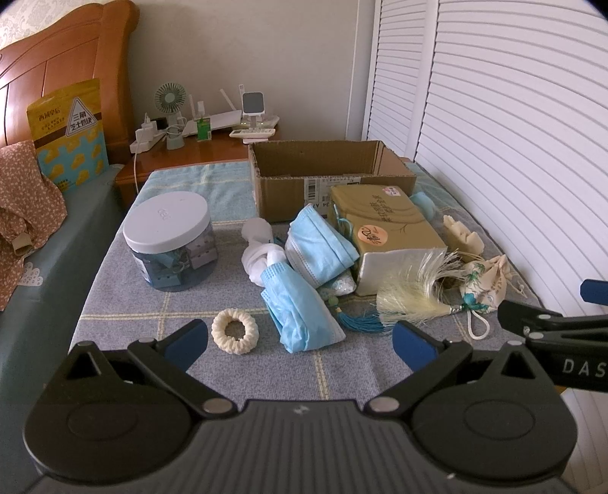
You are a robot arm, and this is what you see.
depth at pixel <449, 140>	0.476 metres.
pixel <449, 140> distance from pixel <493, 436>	0.572 metres.
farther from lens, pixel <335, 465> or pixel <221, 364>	Pixel <221, 364>.
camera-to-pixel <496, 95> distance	0.319 metres.
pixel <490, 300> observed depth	0.254 metres.
